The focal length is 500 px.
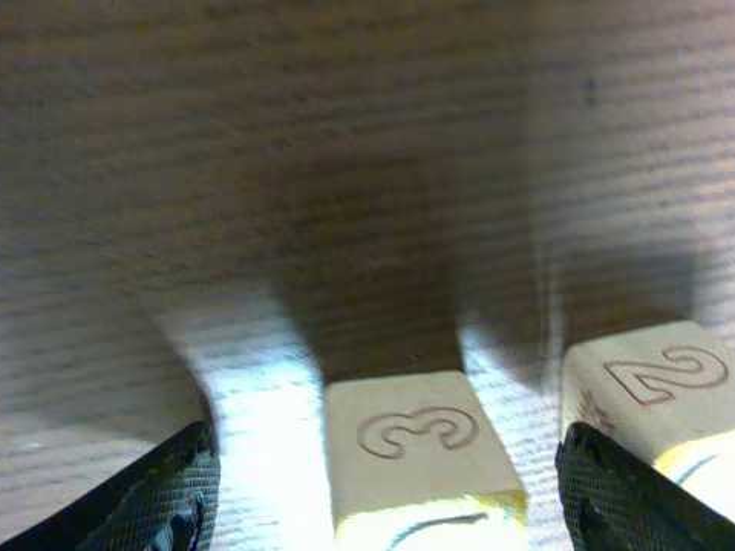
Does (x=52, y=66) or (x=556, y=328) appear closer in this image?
(x=52, y=66)

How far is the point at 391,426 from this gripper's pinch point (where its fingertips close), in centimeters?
1.5

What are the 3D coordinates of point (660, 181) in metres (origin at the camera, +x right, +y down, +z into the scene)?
(0.054, -0.017, 0.089)

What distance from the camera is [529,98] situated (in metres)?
0.08

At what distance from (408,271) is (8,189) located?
0.06 meters

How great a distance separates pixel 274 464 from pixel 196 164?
0.205 feet

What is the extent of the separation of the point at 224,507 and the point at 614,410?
0.265ft

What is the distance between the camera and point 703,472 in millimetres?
77

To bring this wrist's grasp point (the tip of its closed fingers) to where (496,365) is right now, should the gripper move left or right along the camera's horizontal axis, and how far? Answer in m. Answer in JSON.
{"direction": "right", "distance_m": 0.024}

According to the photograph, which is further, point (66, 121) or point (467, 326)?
point (467, 326)

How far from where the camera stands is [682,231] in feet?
0.31

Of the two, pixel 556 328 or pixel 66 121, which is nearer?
pixel 66 121

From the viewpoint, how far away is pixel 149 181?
7.7 centimetres

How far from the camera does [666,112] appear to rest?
0.08 m

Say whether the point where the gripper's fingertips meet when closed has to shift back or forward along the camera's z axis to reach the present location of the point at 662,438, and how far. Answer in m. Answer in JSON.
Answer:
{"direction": "back", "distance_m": 0.019}

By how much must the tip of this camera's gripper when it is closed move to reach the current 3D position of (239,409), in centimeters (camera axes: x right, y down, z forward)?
(-2.7, -0.8, 0.1)

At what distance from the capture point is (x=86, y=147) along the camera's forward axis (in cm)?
7.4

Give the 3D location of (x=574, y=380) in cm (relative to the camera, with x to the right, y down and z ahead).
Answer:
(4.1, 2.1, 9.7)

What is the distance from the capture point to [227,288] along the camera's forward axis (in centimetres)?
8.6

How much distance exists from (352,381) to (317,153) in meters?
0.04

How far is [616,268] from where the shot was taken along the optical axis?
0.10 meters

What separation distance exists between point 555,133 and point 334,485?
0.07m

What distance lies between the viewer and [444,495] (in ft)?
0.23

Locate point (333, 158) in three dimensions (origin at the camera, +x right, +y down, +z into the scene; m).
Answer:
(-0.005, -0.019, 0.079)
